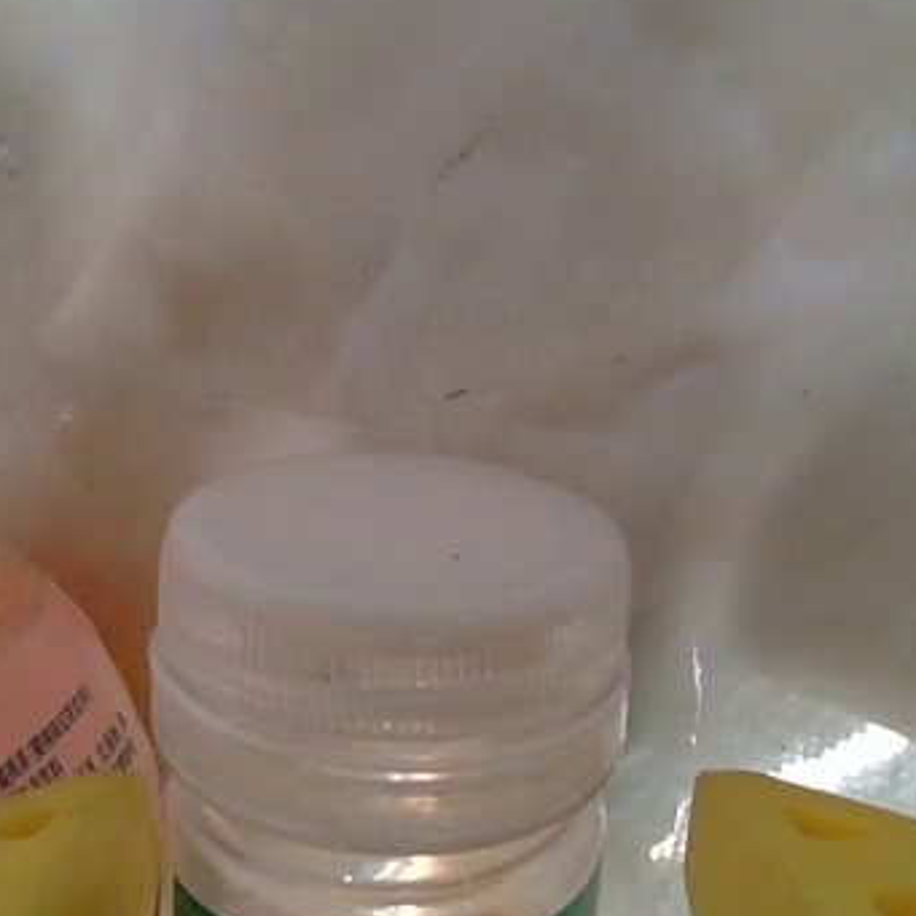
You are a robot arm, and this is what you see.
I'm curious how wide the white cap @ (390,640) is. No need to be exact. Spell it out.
Four centimetres
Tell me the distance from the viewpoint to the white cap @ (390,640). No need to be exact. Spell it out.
Seven centimetres
